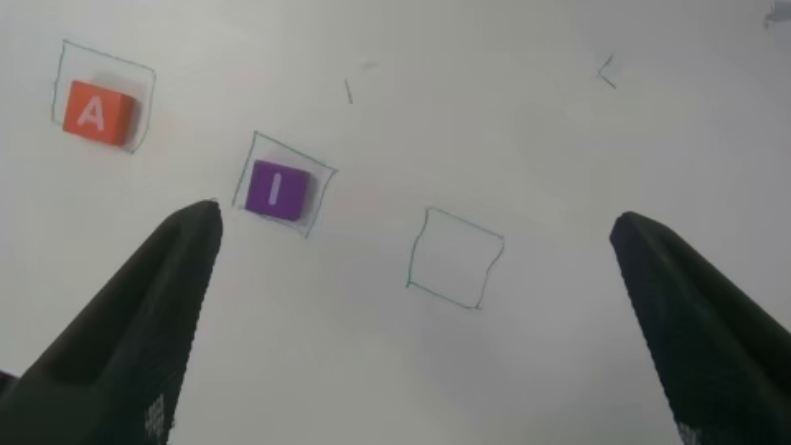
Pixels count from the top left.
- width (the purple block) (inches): 1.3
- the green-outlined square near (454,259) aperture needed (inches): 1.9
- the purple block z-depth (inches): 12.0
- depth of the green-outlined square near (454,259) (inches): 12.7
